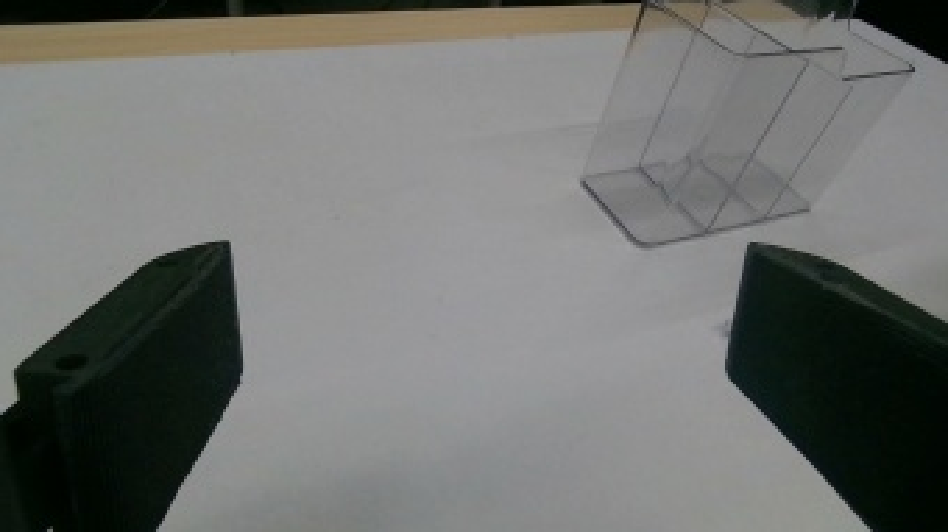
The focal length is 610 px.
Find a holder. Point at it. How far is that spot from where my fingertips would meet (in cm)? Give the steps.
Where the fingertips would meet: at (500, 278), depth ≈ 11.2 cm
Holder: at (757, 90), depth ≈ 24.3 cm
Forward = object depth − fingertip depth = 24.3 − 11.2 = 13.1 cm
Right of the fingertips ≈ 11.5 cm
Down from the fingertips ≈ -7.4 cm
Total distance = √(forward² + right² + down²) = √(13.1² + 11.5² + (-7.4)²) = 18.9 cm
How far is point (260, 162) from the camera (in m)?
0.305
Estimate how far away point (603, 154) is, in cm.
30.8
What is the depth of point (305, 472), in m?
0.195
